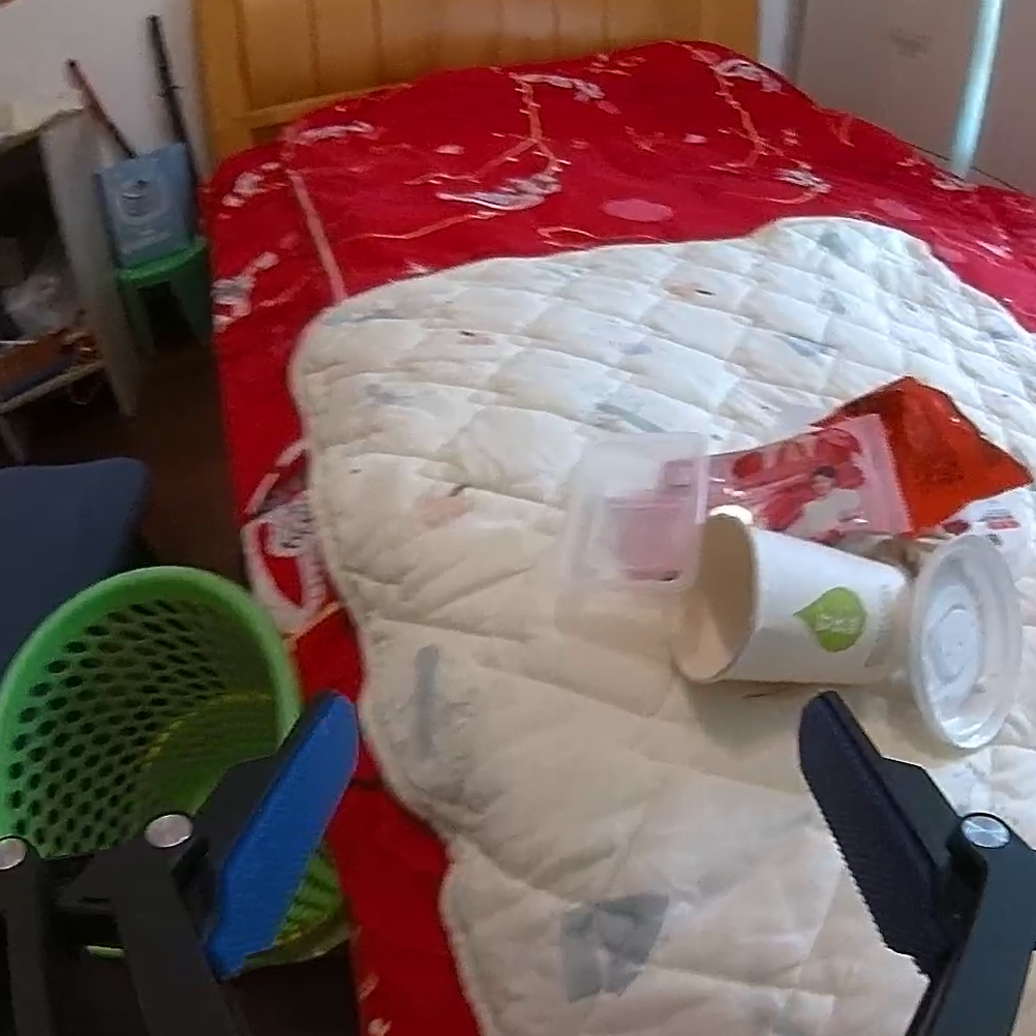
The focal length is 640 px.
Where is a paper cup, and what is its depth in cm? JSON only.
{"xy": [771, 608], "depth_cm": 20.5}
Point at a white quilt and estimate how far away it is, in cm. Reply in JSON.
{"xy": [691, 1005], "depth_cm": 16.8}
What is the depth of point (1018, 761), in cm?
22.6
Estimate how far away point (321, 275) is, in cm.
61.9
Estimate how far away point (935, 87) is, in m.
1.472
